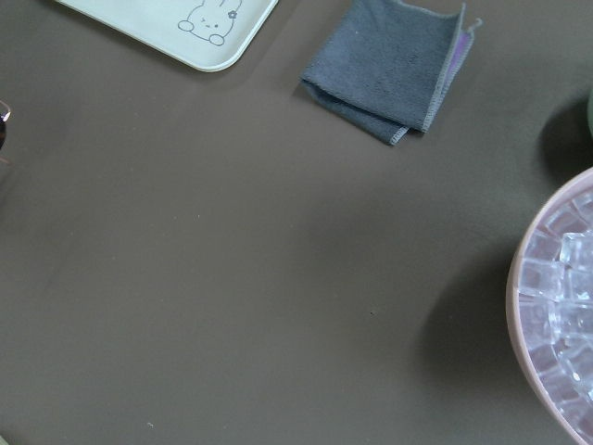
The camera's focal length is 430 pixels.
**Question:** What's the camera's distance to the point at x=45, y=281?
(a) 83.7cm (b) 174.1cm (c) 40.3cm
**Answer:** c

**Question:** Guess how far the point at x=243, y=158 is from the lens.
(a) 40.8cm (b) 24.9cm
**Answer:** a

**Question:** camera to the point at x=390, y=305 distance pls
(a) 114.1cm (b) 63.5cm (c) 35.4cm
**Answer:** c

